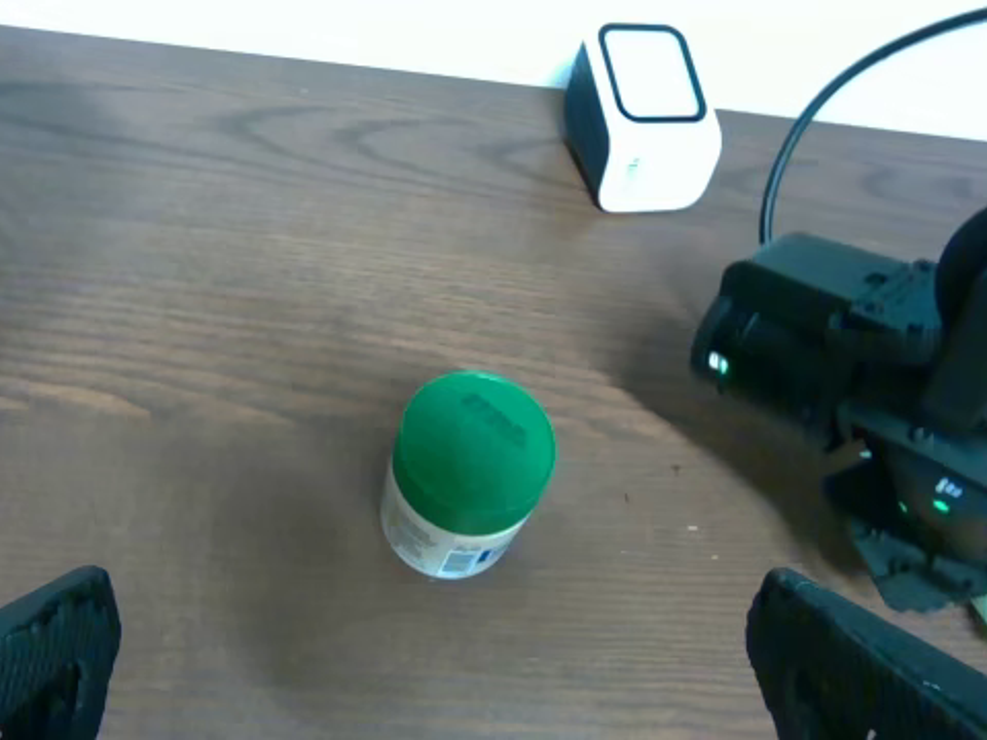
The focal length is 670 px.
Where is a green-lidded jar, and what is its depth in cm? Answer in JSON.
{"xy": [471, 465], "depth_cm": 26.5}
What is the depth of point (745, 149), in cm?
57.3
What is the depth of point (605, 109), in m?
0.457
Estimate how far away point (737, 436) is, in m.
0.397
